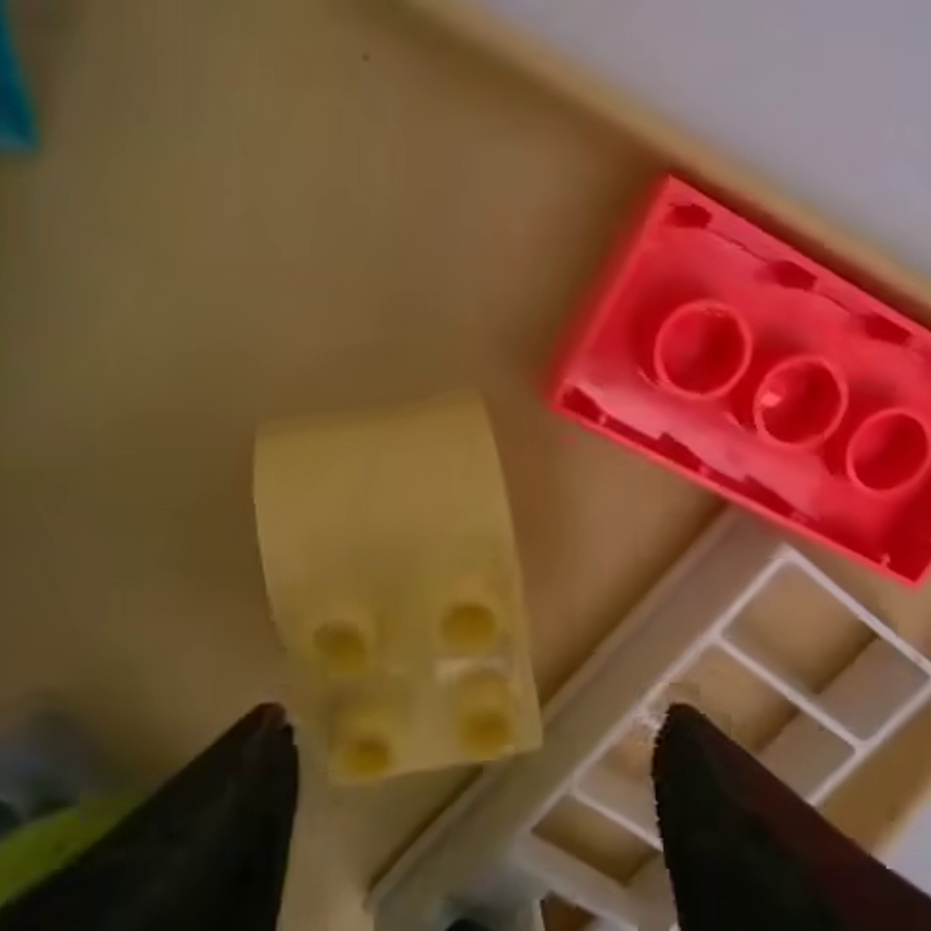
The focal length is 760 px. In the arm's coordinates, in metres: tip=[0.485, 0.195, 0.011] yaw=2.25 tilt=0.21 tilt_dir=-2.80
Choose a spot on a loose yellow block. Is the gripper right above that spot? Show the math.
Loose yellow block: pixel (388, 582)
Spot straight below the gripper: (467, 710)
Error right in the image ≈ -0.010 m
Error up in the image ≈ 0.018 m
Image right, in the arm's axes = (cos(yaw), sin(yaw)) = (cos(2.25), sin(2.25)) = (-0.628, 0.778)
Image up, in the arm's axes = (-sin(yaw), cos(yaw)) = (-0.778, -0.628)
Move = error right × image right + error up × image up = -0.010 × (-0.628, 0.778) + 0.018 × (-0.778, -0.628) = (-0.008, -0.019) m
Target = tip + move = (0.485, 0.195) + (-0.008, -0.019) = (0.477, 0.176) m
Distance to move = √((-0.008)² + (-0.019)²) = 0.021 m
Lined up (within 0.02 m)? 0.021 ≥ 0.02, so no
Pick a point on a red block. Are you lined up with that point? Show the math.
Red block: pixel (794, 381)
Spot straight below the gripper: (467, 710)
Error right in the image ≈ 0.047 m
Error up in the image ≈ 0.043 m
Image right, in the arm's axes = (cos(yaw), sin(yaw)) = (cos(2.25), sin(2.25)) = (-0.628, 0.778)
Image up, in the arm's axes = (-sin(yaw), cos(yaw)) = (-0.778, -0.628)
Move = error right × image right + error up × image up = 0.047 × (-0.628, 0.778) + 0.043 × (-0.778, -0.628) = (-0.063, 0.010) m
Target = tip + move = (0.485, 0.195) + (-0.063, 0.010) = (0.422, 0.205) m
Distance to move = √((-0.063)² + 0.010²) = 0.064 m
Lined up (within 0.02 m)? 0.064 ≥ 0.02, so no
